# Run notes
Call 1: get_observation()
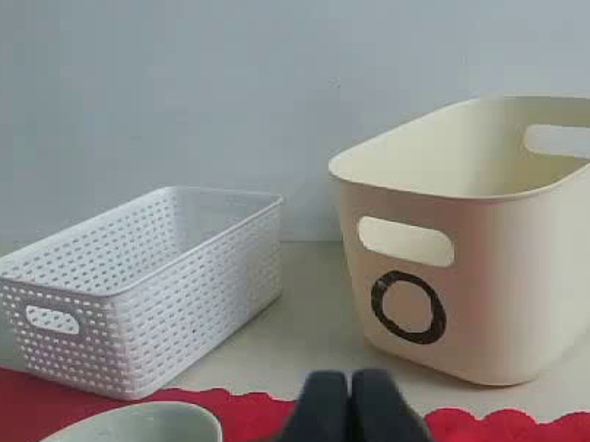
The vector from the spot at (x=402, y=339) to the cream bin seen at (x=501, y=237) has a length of 128 mm.
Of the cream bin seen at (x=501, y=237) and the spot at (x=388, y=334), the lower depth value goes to the cream bin seen at (x=501, y=237).
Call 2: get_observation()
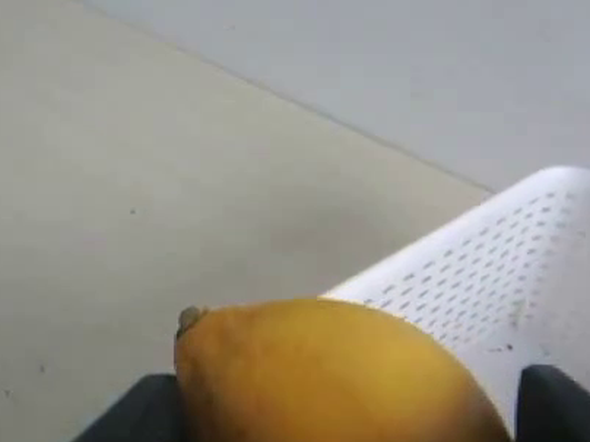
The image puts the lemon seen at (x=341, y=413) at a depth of 99 mm.
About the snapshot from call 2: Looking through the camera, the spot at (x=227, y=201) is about 393 mm away.
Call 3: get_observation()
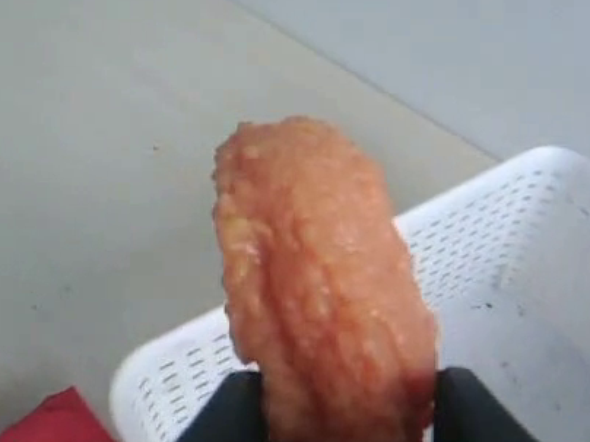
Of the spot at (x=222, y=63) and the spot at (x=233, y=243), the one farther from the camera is the spot at (x=222, y=63).
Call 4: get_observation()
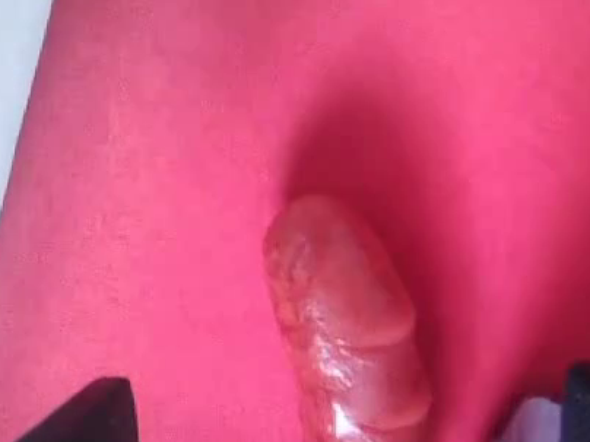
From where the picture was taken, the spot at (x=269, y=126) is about 151 mm away.
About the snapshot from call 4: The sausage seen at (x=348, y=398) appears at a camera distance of 138 mm.
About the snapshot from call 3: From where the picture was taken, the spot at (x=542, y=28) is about 364 mm away.
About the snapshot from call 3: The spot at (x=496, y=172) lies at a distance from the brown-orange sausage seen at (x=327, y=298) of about 202 mm.
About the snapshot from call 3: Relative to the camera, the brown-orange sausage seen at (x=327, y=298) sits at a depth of 104 mm.
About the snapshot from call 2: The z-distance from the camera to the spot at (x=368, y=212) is 387 mm.
